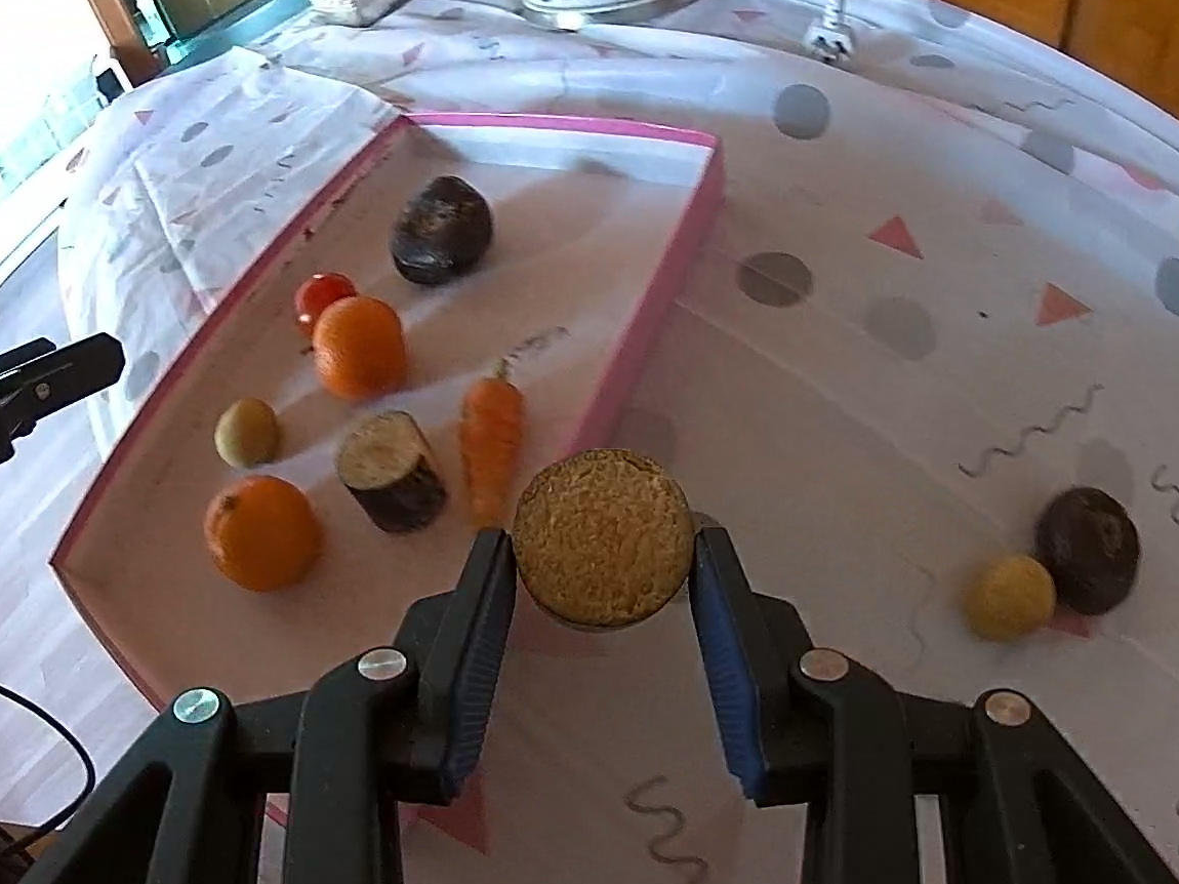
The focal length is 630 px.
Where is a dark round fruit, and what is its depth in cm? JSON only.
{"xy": [446, 227], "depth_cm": 25.6}
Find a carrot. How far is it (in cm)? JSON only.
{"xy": [491, 412], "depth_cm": 20.4}
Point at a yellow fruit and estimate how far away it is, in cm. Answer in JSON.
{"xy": [246, 431], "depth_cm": 21.8}
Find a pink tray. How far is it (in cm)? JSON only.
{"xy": [605, 208], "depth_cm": 28.4}
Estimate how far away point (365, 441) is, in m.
0.200
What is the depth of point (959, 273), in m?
0.240
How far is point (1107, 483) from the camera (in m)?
0.178
